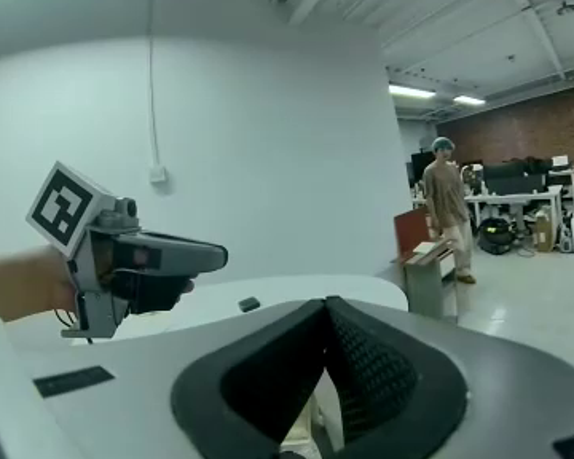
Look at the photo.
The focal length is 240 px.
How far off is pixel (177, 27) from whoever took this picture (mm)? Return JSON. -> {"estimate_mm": 1147}
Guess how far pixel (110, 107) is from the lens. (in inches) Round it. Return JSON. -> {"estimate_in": 43}
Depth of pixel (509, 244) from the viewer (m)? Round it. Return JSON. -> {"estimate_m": 2.57}
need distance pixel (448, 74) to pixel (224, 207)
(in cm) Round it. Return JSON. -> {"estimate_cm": 431}
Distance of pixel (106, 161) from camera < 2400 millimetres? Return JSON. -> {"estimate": true}
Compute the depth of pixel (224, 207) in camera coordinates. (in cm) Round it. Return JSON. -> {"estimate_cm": 141}
